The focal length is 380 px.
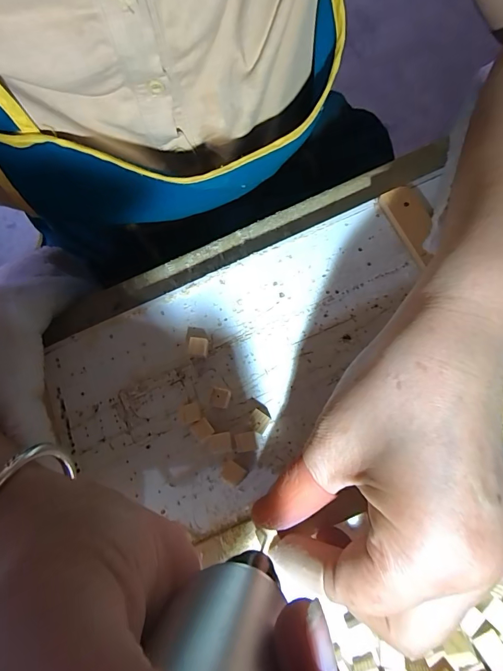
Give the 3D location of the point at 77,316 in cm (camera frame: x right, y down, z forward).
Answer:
(-12.0, -1.3, 26.2)

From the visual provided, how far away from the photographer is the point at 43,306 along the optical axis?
23.7 centimetres

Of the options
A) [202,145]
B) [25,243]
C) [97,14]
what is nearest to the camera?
[97,14]

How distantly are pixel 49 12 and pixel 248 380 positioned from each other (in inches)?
7.44

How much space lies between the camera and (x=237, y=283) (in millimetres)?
236

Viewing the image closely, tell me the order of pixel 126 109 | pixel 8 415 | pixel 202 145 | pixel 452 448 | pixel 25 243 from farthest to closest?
pixel 25 243, pixel 202 145, pixel 126 109, pixel 8 415, pixel 452 448

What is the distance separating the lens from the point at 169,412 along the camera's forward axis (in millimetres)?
221

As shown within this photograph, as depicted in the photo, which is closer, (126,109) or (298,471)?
(298,471)

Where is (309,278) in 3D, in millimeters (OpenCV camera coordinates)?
(35, -35, 232)

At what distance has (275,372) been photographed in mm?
219

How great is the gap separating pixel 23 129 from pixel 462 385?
224 millimetres

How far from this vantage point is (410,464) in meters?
0.13

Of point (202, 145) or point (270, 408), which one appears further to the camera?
point (202, 145)

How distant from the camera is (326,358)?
0.22 m

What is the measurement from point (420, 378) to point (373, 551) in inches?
2.39

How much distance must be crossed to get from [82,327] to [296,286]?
0.15 meters

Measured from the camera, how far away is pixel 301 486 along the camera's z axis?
0.545 feet

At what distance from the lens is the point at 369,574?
0.13 metres

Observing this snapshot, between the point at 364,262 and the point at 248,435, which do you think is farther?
the point at 364,262

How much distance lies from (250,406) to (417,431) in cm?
10.4

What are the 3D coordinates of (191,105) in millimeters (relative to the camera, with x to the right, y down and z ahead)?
(-36, -140, 232)

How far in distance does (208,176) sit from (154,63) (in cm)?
5.6

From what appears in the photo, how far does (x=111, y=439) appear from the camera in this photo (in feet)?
0.72
